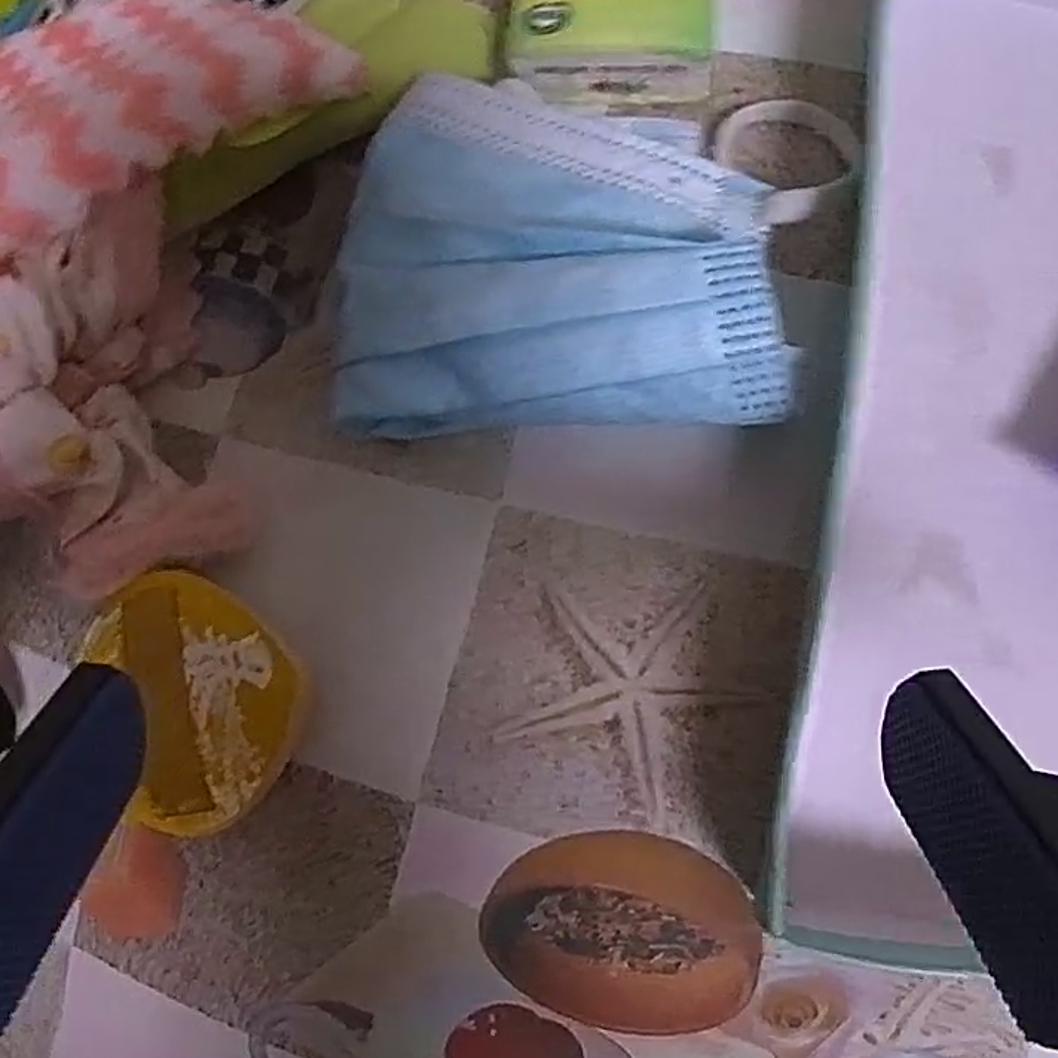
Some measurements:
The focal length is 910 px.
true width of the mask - 87 mm
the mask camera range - 172 mm
